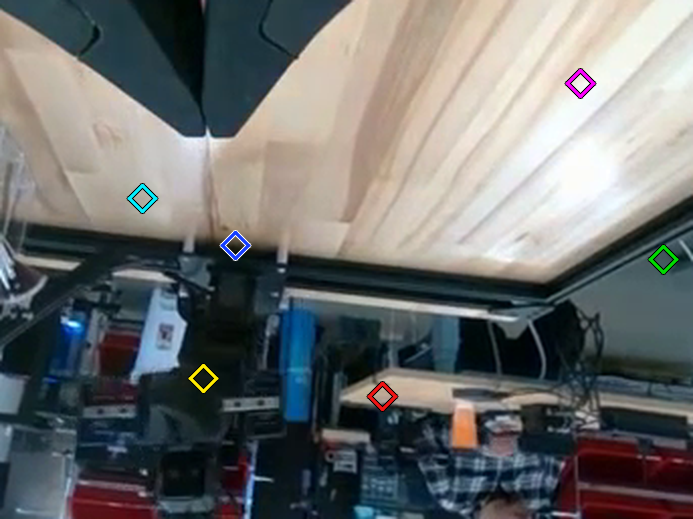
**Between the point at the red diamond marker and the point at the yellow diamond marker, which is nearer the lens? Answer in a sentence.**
In this photo, of the point at the yellow diamond marker and the point at the red diamond marker, the one closer to the camera is the point at the yellow diamond marker.

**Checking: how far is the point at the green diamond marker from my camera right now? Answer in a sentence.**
The camera is separated from the point at the green diamond marker by 2736 mm.

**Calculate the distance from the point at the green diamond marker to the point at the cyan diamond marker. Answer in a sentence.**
The straight-line distance between the point at the green diamond marker and the point at the cyan diamond marker is 2555 mm.

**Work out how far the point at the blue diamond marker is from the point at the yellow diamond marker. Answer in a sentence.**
A straight line from the point at the blue diamond marker to the point at the yellow diamond marker would be 216 mm long.

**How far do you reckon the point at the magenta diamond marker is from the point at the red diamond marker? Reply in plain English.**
Straight-line distance, the point at the magenta diamond marker to the point at the red diamond marker: 1988 mm.

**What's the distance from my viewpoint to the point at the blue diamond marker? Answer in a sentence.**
The distance between the camera and the point at the blue diamond marker comes out to 732 mm.

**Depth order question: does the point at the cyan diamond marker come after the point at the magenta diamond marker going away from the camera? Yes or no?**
Yes

